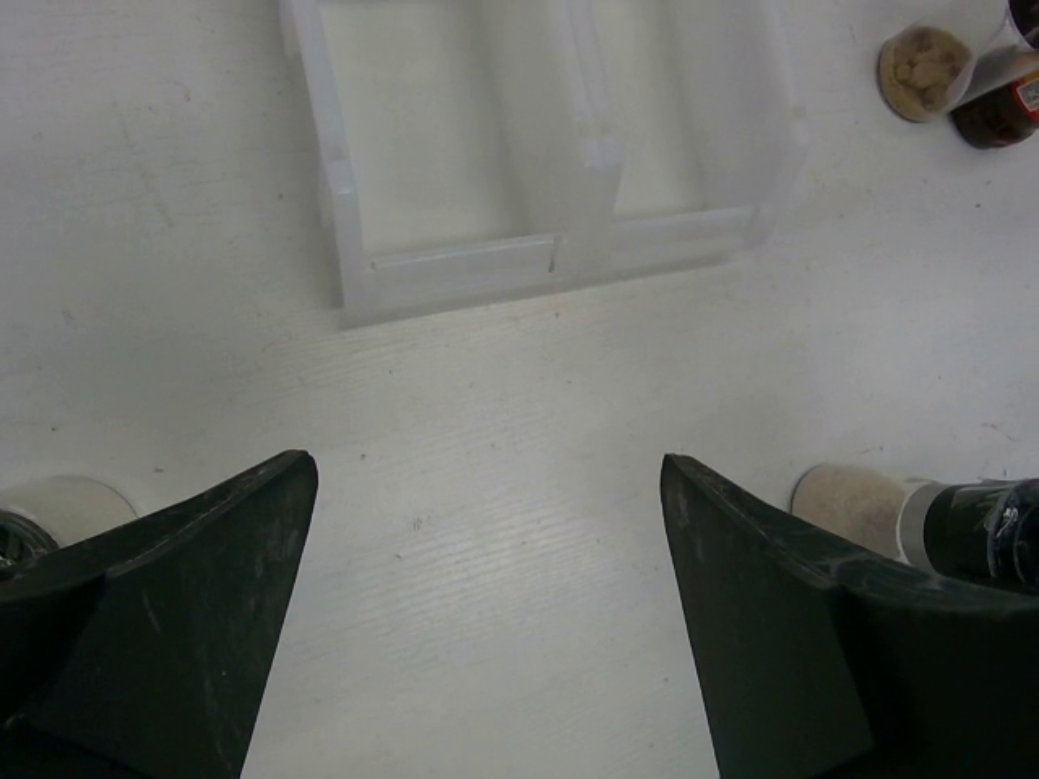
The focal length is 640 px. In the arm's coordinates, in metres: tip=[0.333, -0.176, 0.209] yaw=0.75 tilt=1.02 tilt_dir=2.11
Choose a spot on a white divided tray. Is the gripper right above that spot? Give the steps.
White divided tray: pixel (471, 262)
Going straight down, the gripper lands at: (380, 464)
Error right in the picture ≈ 0.035 m
Error up in the picture ≈ 0.095 m
Picture right, in the arm's axes = (cos(yaw), sin(yaw)) = (cos(0.75), sin(0.75)) = (0.732, 0.682)
Picture up, in the arm's axes = (-sin(yaw), cos(yaw)) = (-0.682, 0.732)
Move = error right * picture right + error up * picture up = 0.035 * (0.732, 0.682) + 0.095 * (-0.682, 0.732) = (-0.039, 0.093) m
Goal = tip + move = (0.333, -0.176) + (-0.039, 0.093) = (0.294, -0.083) m
Distance to move = sqrt((-0.039)^2 + 0.093^2) = 0.101 m
Lined up (within 0.02 m)? 0.101 >= 0.02, so no
